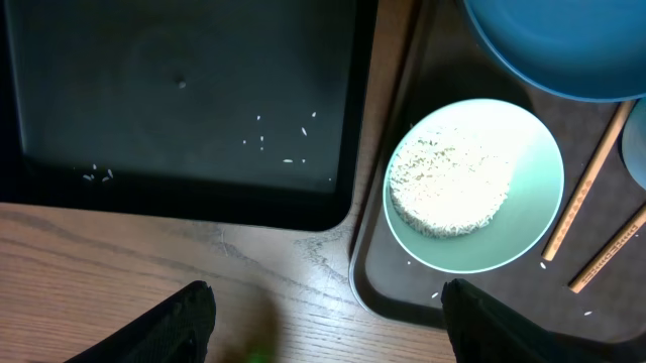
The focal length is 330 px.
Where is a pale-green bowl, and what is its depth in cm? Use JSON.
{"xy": [469, 253], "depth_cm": 24.5}
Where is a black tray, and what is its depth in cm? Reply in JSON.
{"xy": [144, 80], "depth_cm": 24.2}
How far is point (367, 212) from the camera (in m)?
0.264
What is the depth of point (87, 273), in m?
0.285
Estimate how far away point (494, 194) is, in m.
0.254
